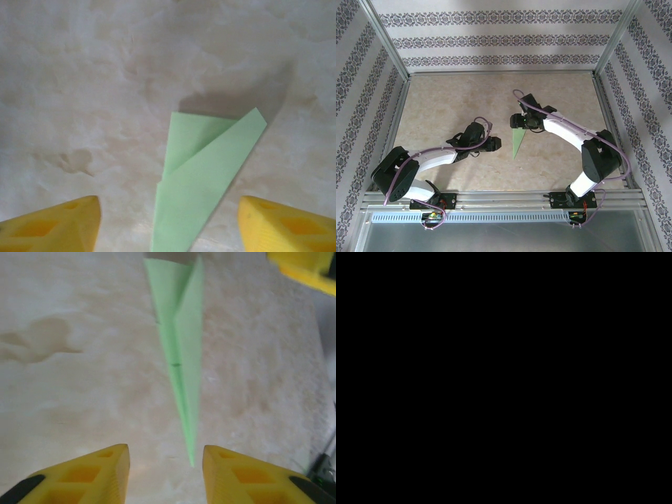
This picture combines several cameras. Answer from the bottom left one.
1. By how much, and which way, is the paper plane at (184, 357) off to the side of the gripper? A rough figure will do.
0.02 metres to the right.
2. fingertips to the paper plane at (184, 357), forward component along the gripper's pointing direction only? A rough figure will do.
0.12 metres.
